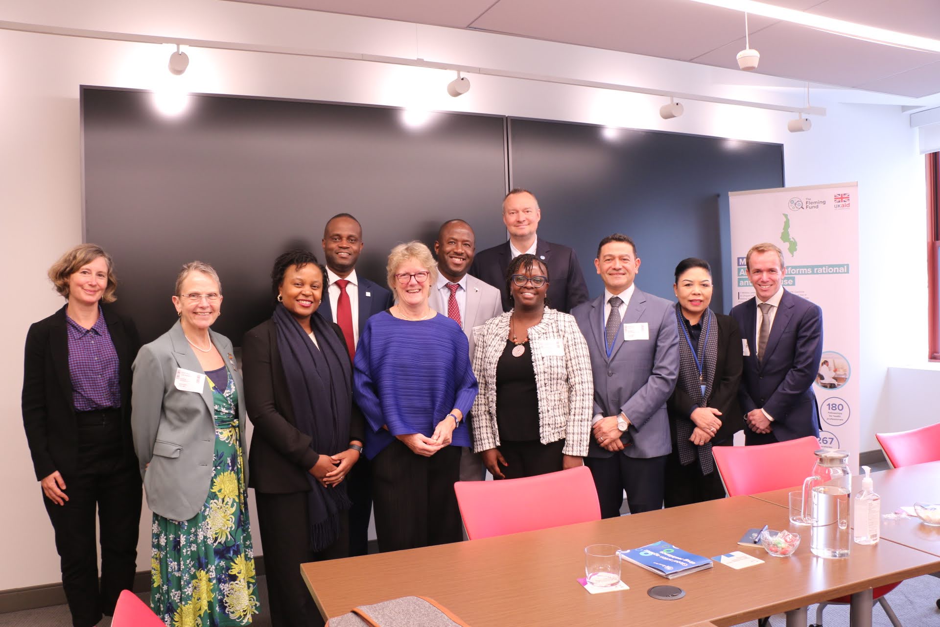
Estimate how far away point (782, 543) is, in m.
1.957
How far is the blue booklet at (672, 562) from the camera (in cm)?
189.7
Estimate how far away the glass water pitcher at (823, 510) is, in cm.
201.2
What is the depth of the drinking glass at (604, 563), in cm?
176.1
